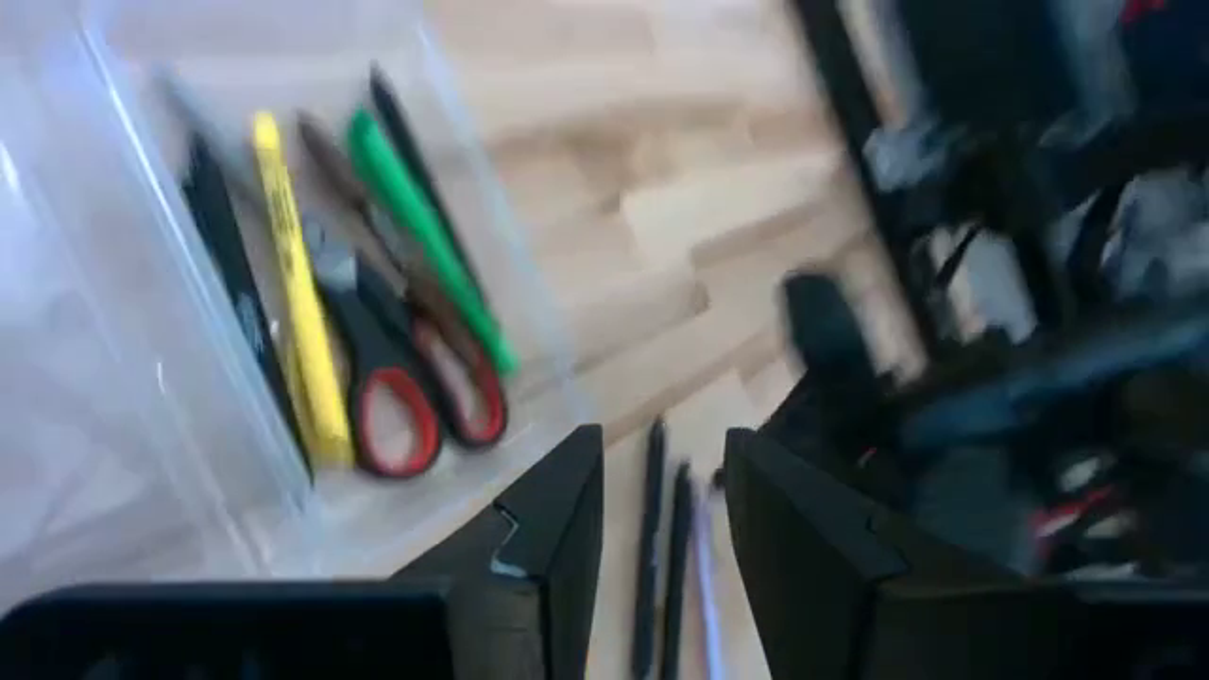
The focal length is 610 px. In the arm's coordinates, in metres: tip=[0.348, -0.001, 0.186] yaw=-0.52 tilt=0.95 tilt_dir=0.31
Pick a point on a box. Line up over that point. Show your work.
Box: pixel (114, 378)
Going straight down, the gripper lands at: (314, 495)
Error right in the image ~ -0.071 m
Error up in the image ~ 0.037 m
Image right, in the arm's axes = (cos(yaw), sin(yaw)) = (cos(-0.52), sin(-0.52)) = (0.868, -0.497)
Image up, in the arm's axes = (-sin(yaw), cos(yaw)) = (0.497, 0.868)
Move = error right * image right + error up * image up = -0.071 * (0.868, -0.497) + 0.037 * (0.497, 0.868) = (-0.043, 0.067) m
Target = tip + move = (0.348, -0.001) + (-0.043, 0.067) = (0.305, 0.066) m
Distance to move = sqrt((-0.043)**2 + 0.067**2) = 0.080 m
Lined up already (within 0.02 m)? 0.080 >= 0.02, so no
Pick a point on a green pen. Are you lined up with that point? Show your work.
Green pen: pixel (425, 238)
Going straight down, the gripper lands at: (314, 495)
Error right in the image ~ 0.028 m
Error up in the image ~ 0.115 m
Image right, in the arm's axes = (cos(yaw), sin(yaw)) = (cos(-0.52), sin(-0.52)) = (0.868, -0.497)
Image up, in the arm's axes = (-sin(yaw), cos(yaw)) = (0.497, 0.868)
Move = error right * image right + error up * image up = 0.028 * (0.868, -0.497) + 0.115 * (0.497, 0.868) = (0.081, 0.086) m
Target = tip + move = (0.348, -0.001) + (0.081, 0.086) = (0.429, 0.085) m
Distance to move = sqrt(0.081**2 + 0.086**2) = 0.118 m
Lined up (within 0.02 m)? 0.118 >= 0.02, so no
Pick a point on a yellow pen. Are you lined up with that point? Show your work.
Yellow pen: pixel (299, 284)
Going straight down, the gripper lands at: (314, 495)
Error right in the image ~ -0.022 m
Error up in the image ~ 0.080 m
Image right, in the arm's axes = (cos(yaw), sin(yaw)) = (cos(-0.52), sin(-0.52)) = (0.868, -0.497)
Image up, in the arm's axes = (-sin(yaw), cos(yaw)) = (0.497, 0.868)
Move = error right * image right + error up * image up = -0.022 * (0.868, -0.497) + 0.080 * (0.497, 0.868) = (0.021, 0.080) m
Target = tip + move = (0.348, -0.001) + (0.021, 0.080) = (0.369, 0.079) m
Distance to move = sqrt(0.021**2 + 0.080**2) = 0.083 m
Lined up (within 0.02 m)? 0.083 >= 0.02, so no
